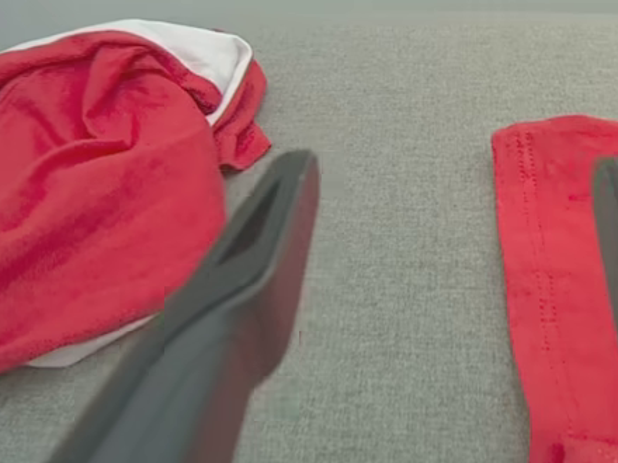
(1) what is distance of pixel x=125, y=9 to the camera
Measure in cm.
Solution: 90.6 cm, roughly.
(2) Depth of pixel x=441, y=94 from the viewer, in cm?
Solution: Close to 36.2 cm.
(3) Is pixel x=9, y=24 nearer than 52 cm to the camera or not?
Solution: no
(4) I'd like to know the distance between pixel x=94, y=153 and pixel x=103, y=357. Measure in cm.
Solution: Straight line: 8.3 cm.
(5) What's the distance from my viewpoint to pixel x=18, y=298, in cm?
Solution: 25.1 cm.
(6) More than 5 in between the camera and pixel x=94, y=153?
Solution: yes
